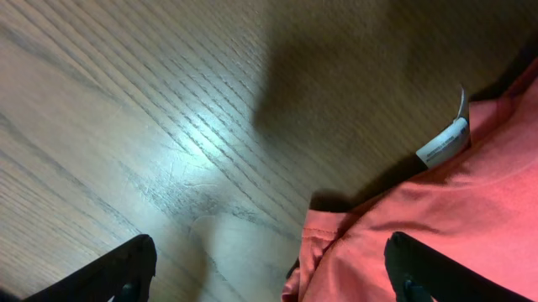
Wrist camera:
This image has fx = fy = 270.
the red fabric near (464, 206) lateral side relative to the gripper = right
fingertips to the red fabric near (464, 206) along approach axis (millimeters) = 57
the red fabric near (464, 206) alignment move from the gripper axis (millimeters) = 114 right / 26 down
